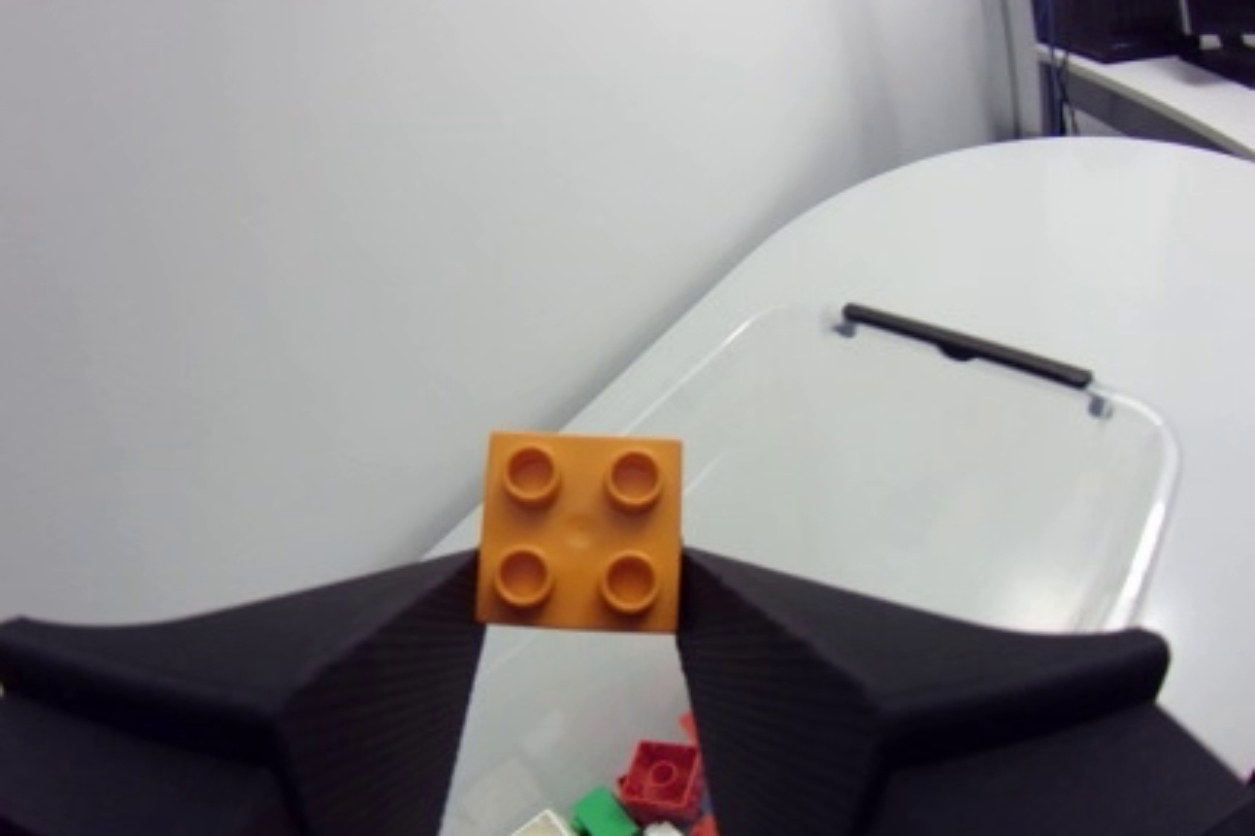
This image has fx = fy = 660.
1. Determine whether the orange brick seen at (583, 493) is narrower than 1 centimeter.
no
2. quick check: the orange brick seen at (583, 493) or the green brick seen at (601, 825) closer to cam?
The orange brick, it seems.
